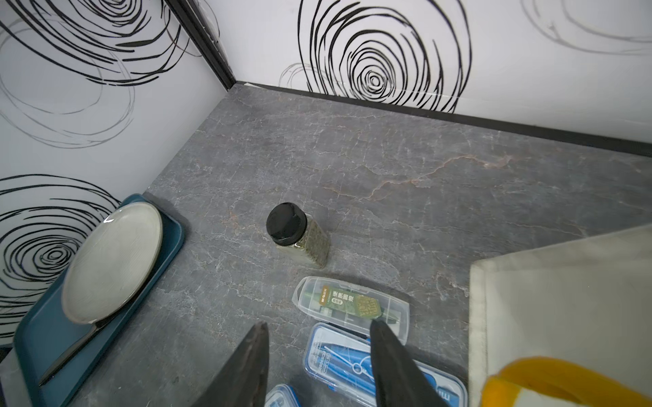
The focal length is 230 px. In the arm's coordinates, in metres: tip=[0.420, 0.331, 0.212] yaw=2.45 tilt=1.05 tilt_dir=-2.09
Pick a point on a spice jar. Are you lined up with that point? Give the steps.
Spice jar: pixel (297, 235)
Going straight down, the gripper lands at: (368, 348)
Offset right in the picture ≈ -0.051 m
Offset up in the picture ≈ 0.089 m
Picture right, in the arm's axes = (cos(yaw), sin(yaw)) = (cos(2.45), sin(2.45)) = (-0.770, 0.638)
Picture up, in the arm's axes = (-sin(yaw), cos(yaw)) = (-0.638, -0.770)
Move = offset right × picture right + offset up × picture up = -0.051 × (-0.770, 0.638) + 0.089 × (-0.638, -0.770) = (-0.018, -0.101) m
Goal = tip + move = (0.420, 0.331) + (-0.018, -0.101) = (0.402, 0.230) m
Distance to move = √((-0.018)² + (-0.101)²) = 0.103 m
Lined up (within 0.02 m)? 0.103 ≥ 0.02, so no
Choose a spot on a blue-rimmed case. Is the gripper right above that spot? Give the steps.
Blue-rimmed case: pixel (338, 356)
Going straight down, the gripper lands at: (368, 348)
Offset right in the picture ≈ -0.032 m
Offset up in the picture ≈ -0.008 m
Picture right, in the arm's axes = (cos(yaw), sin(yaw)) = (cos(2.45), sin(2.45)) = (-0.770, 0.638)
Picture up, in the arm's axes = (-sin(yaw), cos(yaw)) = (-0.638, -0.770)
Move = offset right × picture right + offset up × picture up = -0.032 × (-0.770, 0.638) + (-0.008) × (-0.638, -0.770) = (0.030, -0.014) m
Goal = tip + move = (0.420, 0.331) + (0.030, -0.014) = (0.450, 0.317) m
Distance to move = √(0.030² + (-0.014)²) = 0.033 m
Lined up (within 0.02 m)? 0.033 ≥ 0.02, so no
